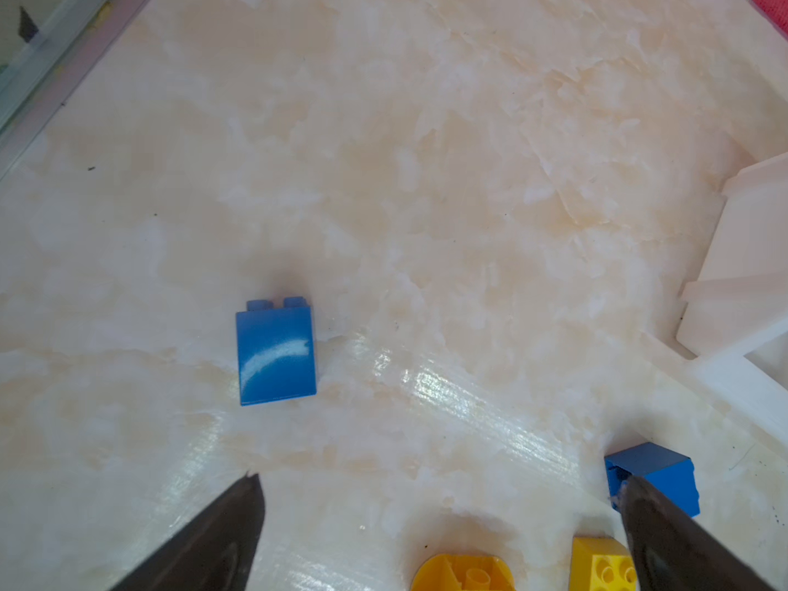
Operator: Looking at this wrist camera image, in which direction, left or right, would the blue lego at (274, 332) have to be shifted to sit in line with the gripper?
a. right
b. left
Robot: a
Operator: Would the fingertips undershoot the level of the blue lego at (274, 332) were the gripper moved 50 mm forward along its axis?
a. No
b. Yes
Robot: b
